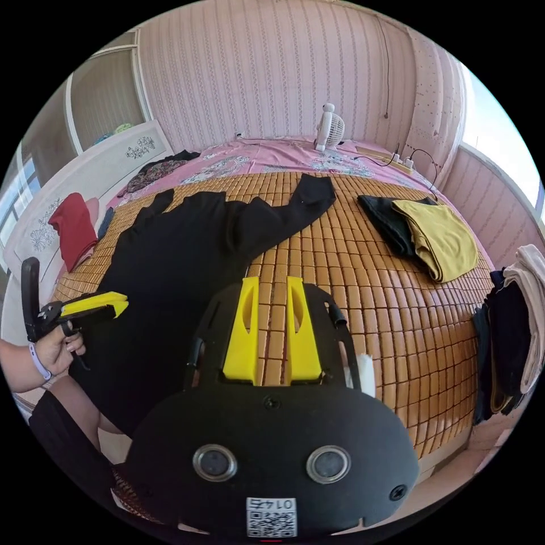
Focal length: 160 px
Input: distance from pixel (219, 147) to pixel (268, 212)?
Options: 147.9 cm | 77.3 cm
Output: 147.9 cm
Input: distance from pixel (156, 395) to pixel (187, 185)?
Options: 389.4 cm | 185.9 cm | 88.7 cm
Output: 88.7 cm
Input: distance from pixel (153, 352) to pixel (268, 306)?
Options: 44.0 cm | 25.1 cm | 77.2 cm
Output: 25.1 cm
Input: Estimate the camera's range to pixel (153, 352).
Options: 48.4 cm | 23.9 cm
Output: 23.9 cm
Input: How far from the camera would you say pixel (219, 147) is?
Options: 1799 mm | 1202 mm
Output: 1202 mm
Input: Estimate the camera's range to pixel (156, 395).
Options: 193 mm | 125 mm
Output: 193 mm
